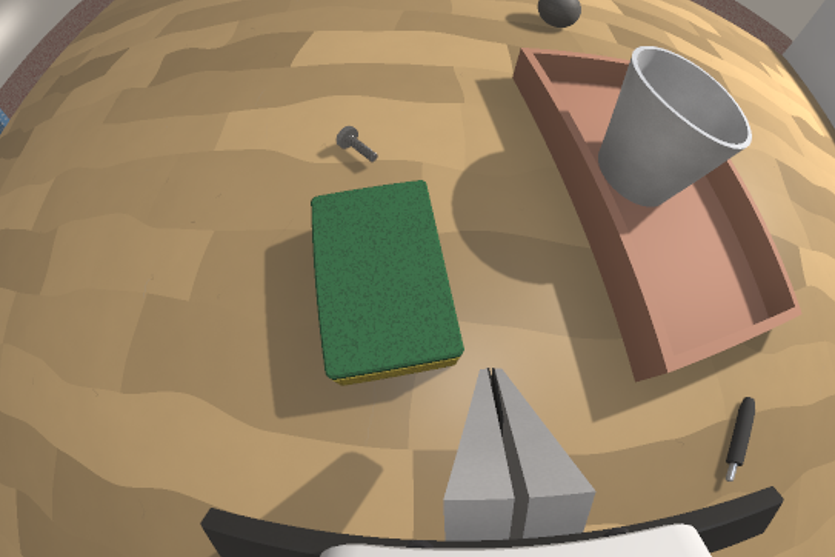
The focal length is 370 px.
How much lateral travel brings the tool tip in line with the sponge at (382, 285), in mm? About 43 mm to the left, I think.
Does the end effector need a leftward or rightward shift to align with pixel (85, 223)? left
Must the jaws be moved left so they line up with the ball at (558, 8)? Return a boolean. False
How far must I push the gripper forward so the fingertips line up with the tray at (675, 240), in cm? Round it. The tray at (675, 240) is 10 cm ahead.
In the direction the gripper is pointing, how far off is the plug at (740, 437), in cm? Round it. Roughly 2 cm.
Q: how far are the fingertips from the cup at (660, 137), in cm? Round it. The cup at (660, 137) is 15 cm away.
